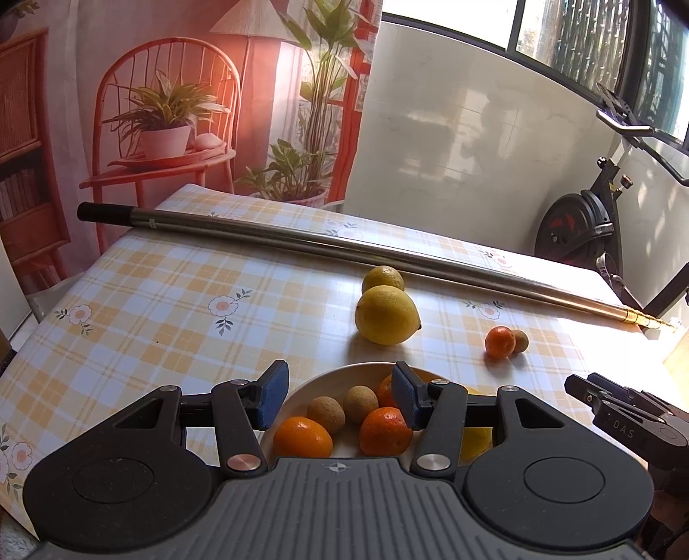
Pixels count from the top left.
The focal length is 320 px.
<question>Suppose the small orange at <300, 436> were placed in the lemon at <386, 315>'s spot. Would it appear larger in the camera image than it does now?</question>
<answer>No.</answer>
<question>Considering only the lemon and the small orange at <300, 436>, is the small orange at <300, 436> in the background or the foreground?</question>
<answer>The foreground.</answer>
